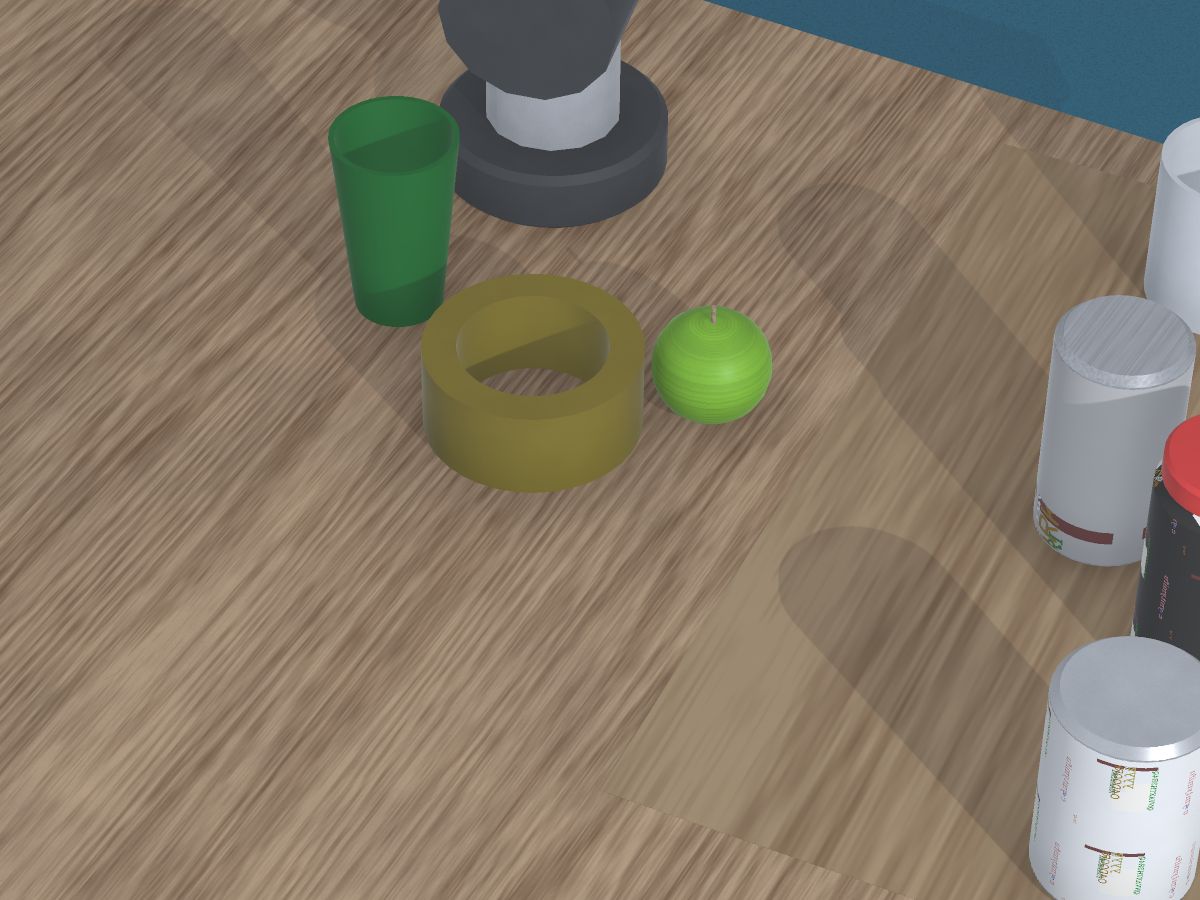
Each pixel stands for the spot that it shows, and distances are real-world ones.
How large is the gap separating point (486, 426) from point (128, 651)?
0.206 meters

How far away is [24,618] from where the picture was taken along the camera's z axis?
1.810 meters

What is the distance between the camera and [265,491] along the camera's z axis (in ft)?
6.160

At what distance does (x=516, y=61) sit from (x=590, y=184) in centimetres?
8.2

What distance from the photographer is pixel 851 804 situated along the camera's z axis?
172.7 centimetres

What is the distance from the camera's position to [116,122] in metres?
2.096

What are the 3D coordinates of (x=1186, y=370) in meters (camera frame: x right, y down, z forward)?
(0.272, -0.037, 1.773)

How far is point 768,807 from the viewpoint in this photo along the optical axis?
172.6 centimetres

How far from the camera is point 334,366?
6.388ft

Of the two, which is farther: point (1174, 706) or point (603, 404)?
point (603, 404)

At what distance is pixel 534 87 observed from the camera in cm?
197.9

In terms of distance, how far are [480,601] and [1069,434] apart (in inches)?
11.40

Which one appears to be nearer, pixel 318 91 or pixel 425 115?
pixel 425 115

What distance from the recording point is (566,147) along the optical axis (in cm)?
202.5

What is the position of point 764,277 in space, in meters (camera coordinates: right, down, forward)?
(0.086, -0.090, 2.003)

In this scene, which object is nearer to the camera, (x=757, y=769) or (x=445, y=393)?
(x=757, y=769)

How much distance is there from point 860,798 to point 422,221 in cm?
39.1

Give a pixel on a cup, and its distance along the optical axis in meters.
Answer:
(396,204), 1.906 meters
